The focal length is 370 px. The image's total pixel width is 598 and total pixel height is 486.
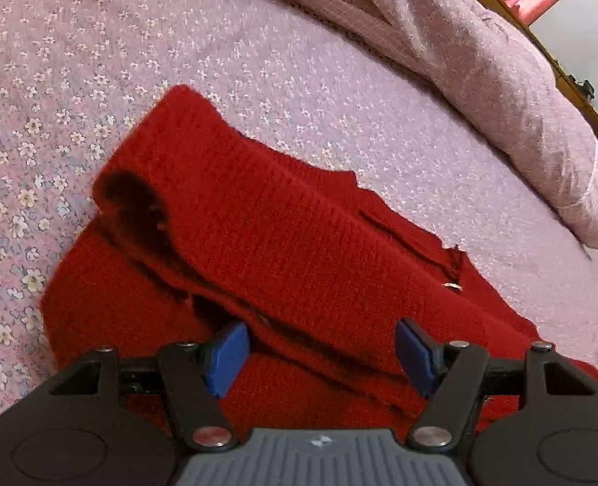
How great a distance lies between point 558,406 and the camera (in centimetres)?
5.8

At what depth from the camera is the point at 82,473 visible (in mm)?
46

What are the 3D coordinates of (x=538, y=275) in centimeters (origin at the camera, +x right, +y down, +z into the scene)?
(36.6, 5.1, 48.4)

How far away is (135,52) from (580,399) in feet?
1.135

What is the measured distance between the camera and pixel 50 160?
7.13 inches

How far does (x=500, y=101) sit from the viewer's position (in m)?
0.549

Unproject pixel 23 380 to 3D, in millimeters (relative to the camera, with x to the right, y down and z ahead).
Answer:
(-125, 61, 125)

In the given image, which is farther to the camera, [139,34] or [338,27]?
[338,27]

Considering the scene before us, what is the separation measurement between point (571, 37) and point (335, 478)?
3039mm

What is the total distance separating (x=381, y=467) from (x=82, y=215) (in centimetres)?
19.1

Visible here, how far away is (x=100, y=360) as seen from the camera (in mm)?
85

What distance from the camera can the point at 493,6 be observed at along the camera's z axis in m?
1.685

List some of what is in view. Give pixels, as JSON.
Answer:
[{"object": "red knit sweater", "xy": [284, 244]}]

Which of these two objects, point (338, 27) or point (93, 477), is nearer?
point (93, 477)

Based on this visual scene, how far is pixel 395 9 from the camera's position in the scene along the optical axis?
461mm

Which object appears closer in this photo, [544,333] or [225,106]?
[225,106]

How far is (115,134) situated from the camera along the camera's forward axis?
8.46 inches

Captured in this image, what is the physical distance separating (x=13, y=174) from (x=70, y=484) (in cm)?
18.8
